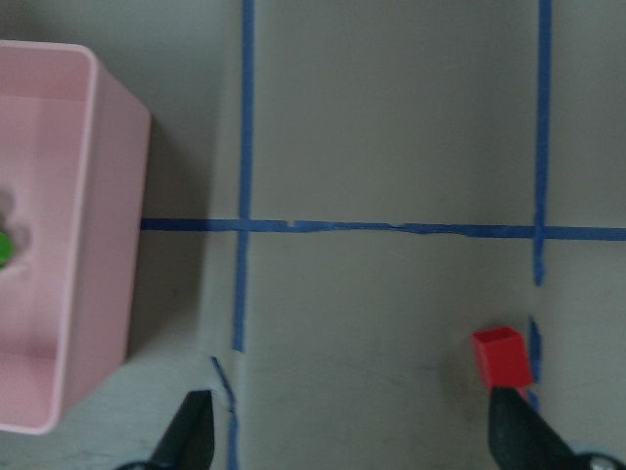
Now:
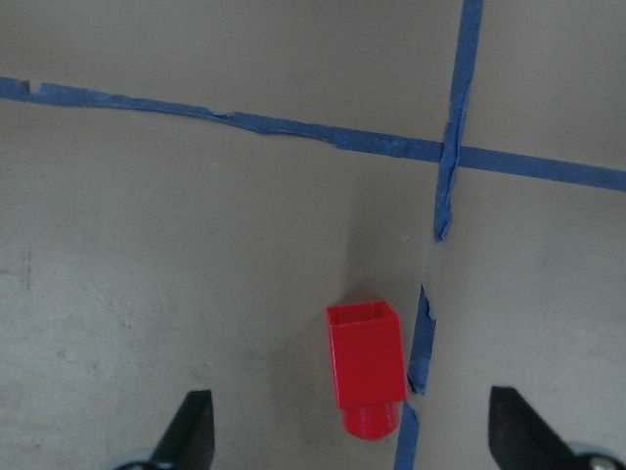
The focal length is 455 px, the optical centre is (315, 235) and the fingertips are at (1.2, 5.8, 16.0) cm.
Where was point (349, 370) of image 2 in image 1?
[496, 370]
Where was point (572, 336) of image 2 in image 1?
out of view
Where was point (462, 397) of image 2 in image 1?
[564, 383]
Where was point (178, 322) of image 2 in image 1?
[381, 350]
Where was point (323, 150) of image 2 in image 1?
[459, 239]
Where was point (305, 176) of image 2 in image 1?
[450, 256]
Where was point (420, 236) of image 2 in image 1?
[525, 284]
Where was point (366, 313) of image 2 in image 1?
[498, 335]
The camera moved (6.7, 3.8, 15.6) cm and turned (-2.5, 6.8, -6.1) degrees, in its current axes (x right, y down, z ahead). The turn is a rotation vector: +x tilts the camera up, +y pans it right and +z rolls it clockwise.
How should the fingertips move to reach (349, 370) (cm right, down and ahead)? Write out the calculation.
Same point in image 1: (496, 370)
Lens distortion: small
Without the rotation = (496, 370) rotated by (2.5, -6.8, 6.1) degrees = (421, 359)
Shift in x = 421 - 349 = 72 px
Pixels from centre = 421 - 315 = 106 px
Depth = (focal length * move right - pixels from centre * move ahead) / shift = (455 * 6.7 - 106 * 15.6) / 72 = (3048.5 - 1653.6) / 72 = 1394.9 / 72 = 19.4 cm
Right of the camera = (x - centre x) * depth / focal length = (349 - 315) * 19.4 / 455 = 1.4 cm
Down from the camera = (y - centre y) * depth / focal length = (370 - 235) * 19.4 / 455 = 5.8 cm
From the fingertips = (right, down, depth) - fingertips = (1.4, 5.8, 19.4) - (1.2, 5.8, 16.0) = (0.2, 0.0, 3.4) cm
Would the fingertips close on that exact spot? no
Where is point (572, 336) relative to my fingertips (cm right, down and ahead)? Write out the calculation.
Same point in image 1: out of view, so can't triangulate
Depth: about 23.2 cm
Right of the camera = (x - centre x) * depth / focal length = (572 - 315) * 23.2 / 455 = 13.1 cm
Down from the camera = (y - centre y) * depth / focal length = (336 - 235) * 23.2 / 455 = 5.1 cm
From the fingertips = (right, down, depth) - fingertips = (13.1, 5.1, 23.2) - (1.2, 5.8, 16.0) = (11.9, -0.7, 7.2) cm
Would the fingertips close on that exact spot? no
